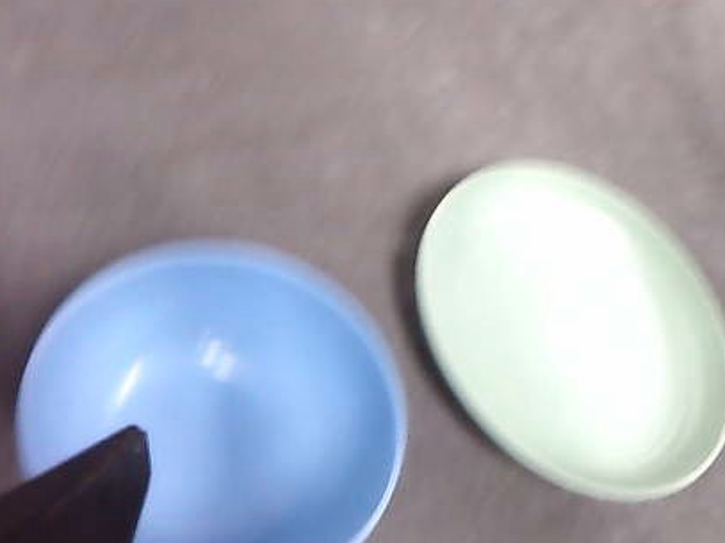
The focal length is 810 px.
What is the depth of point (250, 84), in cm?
45.1
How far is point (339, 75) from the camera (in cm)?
48.7
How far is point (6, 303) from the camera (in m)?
0.33
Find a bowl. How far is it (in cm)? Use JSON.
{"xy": [216, 419], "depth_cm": 33.8}
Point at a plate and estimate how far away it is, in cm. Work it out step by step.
Location: (572, 330)
Edge pixels: (457, 186), (697, 479)
Size in the image = sqrt((697 - 457)^2 + (479 - 186)^2) = 379 px
Physical size ≈ 19.9 cm
Depth = focal length * physical size / size in the image = 810 * 19.9 / 379 = 42.5 cm
